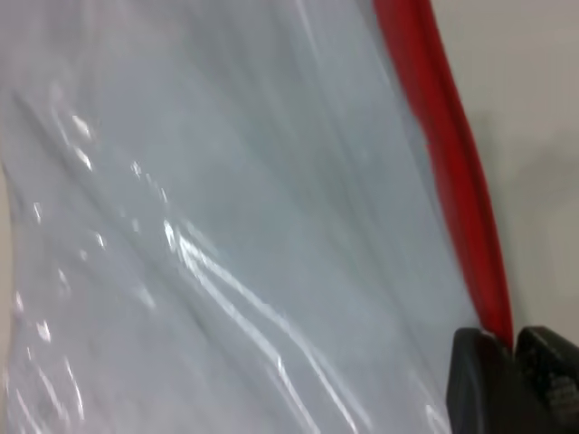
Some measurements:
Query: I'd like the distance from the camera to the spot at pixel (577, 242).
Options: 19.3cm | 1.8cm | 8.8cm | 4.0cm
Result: 19.3cm
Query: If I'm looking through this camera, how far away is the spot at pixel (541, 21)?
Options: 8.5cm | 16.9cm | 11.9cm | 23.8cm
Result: 23.8cm
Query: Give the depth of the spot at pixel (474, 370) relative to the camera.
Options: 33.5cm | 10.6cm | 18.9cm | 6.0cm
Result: 10.6cm
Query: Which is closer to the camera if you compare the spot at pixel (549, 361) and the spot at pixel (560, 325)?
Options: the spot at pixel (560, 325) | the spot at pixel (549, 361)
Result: the spot at pixel (549, 361)
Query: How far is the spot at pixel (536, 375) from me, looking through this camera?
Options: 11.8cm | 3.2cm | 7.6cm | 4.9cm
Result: 11.8cm
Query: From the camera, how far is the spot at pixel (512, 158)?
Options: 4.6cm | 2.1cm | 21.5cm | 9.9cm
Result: 21.5cm
